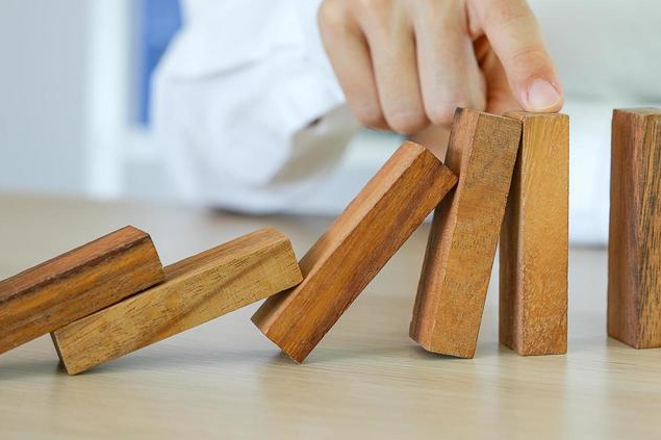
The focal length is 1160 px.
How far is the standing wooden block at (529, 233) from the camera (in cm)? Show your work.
Edges: (537, 114), (532, 355)
Real size ≈ 10.2 cm
Apparent size = √((537 − 532)² + (355 − 114)²) = 241 px
Distance from the camera = focal length × real size ÷ apparent size = 1160 × 10.2 ÷ 241 = 49.1 cm
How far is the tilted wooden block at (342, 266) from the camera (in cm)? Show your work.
Edges: (435, 155), (273, 343)
Real size ≈ 10.2 cm
Apparent size = √((435 − 273)² + (343 − 155)²) = 248 px
Distance from the camera = focal length × real size ÷ apparent size = 1160 × 10.2 ÷ 248 = 47.7 cm
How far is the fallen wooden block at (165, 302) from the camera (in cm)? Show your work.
Edges: (56, 349), (294, 252)
Real size ≈ 10.3 cm
Apparent size = √((294 − 56)² + (349 − 252)²) = 257 px
Distance from the camera = focal length × real size ÷ apparent size = 1160 × 10.3 ÷ 257 = 46.5 cm
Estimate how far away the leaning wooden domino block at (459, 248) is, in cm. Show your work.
Edges: (491, 114), (439, 354)
Real size ≈ 10.2 cm
Apparent size = √((491 − 439)² + (354 − 114)²) = 246 px
Distance from the camera = focal length × real size ÷ apparent size = 1160 × 10.2 ÷ 246 = 48.1 cm
